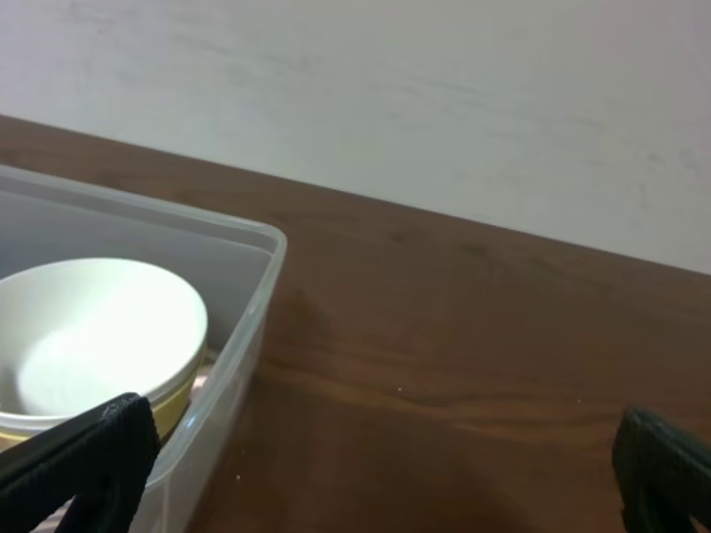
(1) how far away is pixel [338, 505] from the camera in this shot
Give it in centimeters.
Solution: 25.7 centimeters
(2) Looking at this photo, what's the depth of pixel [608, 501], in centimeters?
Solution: 28.6 centimeters
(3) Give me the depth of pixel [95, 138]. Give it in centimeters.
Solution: 60.8 centimeters
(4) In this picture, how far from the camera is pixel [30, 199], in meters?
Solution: 0.306 meters
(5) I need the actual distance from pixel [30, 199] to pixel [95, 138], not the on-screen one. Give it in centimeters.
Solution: 34.5 centimeters
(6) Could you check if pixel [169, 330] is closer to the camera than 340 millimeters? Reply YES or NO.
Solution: YES
